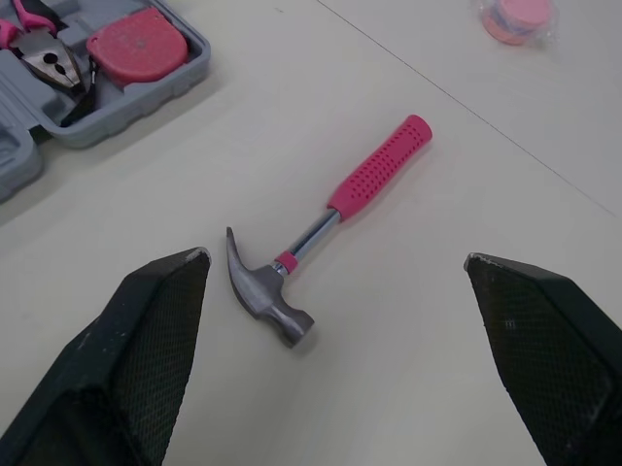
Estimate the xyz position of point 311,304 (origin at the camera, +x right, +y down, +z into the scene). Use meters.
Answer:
(0.000, 0.040, 0.216)

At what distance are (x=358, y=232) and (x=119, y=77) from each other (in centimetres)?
18.2

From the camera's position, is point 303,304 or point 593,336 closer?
point 593,336

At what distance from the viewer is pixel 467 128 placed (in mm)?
293

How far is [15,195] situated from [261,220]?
5.54 inches

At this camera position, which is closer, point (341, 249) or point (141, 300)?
point (141, 300)

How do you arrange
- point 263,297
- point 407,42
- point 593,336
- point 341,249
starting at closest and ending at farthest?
point 593,336 < point 263,297 < point 341,249 < point 407,42

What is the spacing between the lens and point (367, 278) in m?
0.228

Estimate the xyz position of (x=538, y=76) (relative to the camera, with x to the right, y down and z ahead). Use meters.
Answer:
(0.204, -0.142, 0.334)

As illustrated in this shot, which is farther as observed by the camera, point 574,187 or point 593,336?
point 574,187

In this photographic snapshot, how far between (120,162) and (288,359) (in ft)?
0.515

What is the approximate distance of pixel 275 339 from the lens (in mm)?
205

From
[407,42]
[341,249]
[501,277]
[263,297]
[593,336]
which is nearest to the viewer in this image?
[593,336]

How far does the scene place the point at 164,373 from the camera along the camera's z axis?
0.070 meters

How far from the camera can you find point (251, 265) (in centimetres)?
21.9

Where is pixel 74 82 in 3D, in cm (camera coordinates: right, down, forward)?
(-14.7, -9.5, 23.3)

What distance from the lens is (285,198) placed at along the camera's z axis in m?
0.241

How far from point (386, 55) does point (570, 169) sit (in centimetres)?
17.4

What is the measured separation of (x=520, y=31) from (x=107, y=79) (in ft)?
1.119

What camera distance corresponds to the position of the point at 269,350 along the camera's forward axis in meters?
0.201

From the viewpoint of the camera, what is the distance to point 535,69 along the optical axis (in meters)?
0.338

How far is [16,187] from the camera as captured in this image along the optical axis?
0.214m

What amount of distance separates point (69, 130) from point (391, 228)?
0.203 m
